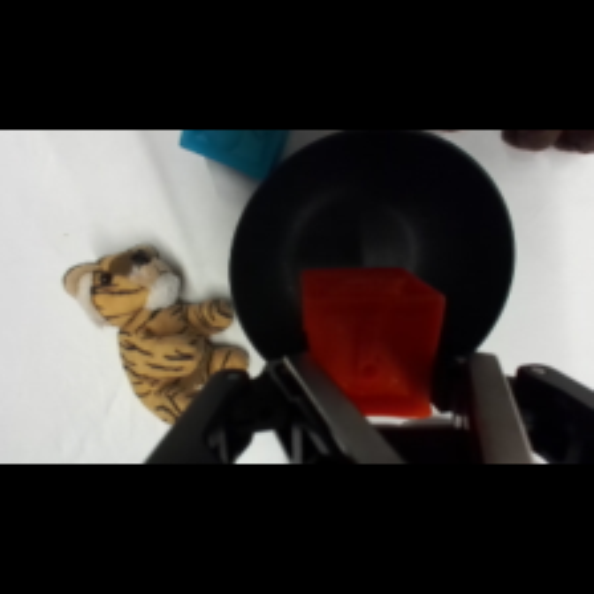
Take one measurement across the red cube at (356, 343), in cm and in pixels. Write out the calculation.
Physical size ~ 5.0 cm
Edge pixels: (308, 343), (436, 343)
Apparent size = 436 - 308 = 128 px
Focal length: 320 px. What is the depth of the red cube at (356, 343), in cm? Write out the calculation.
Depth = focal length * physical size / apparent size = 320 * 5.0 / 128 = 12.5 cm
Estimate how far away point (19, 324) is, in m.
0.28
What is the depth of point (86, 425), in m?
0.32
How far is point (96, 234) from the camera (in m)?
0.26
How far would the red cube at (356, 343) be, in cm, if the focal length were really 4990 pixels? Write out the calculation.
Depth = focal length * physical size / apparent size = 4990 * 5.0 / 128 = 194.9 cm
